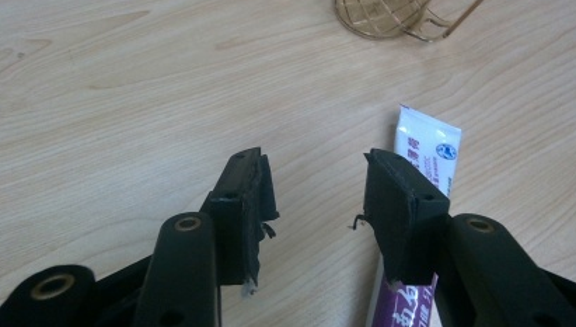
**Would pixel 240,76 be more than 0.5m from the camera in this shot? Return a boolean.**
False

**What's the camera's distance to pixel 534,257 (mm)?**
186

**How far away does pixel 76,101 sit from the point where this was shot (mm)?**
206

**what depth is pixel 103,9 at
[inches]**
9.2

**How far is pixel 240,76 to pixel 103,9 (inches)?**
4.9

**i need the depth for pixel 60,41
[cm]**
22.2

